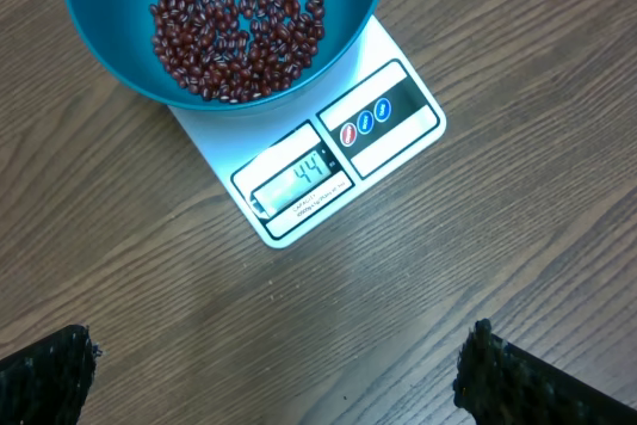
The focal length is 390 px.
Aligning the claw with the blue bowl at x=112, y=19 in the gripper frame takes 9.9 centimeters left and 7.4 centimeters up.
The approach-axis offset between the TCP and the white scale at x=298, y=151 is 18.6 centimeters.
To line the gripper up with the white scale, it needs to move 1.1 centimeters right.
The along-axis distance from the fingertips to the blue bowl works out to 18.0 centimeters.
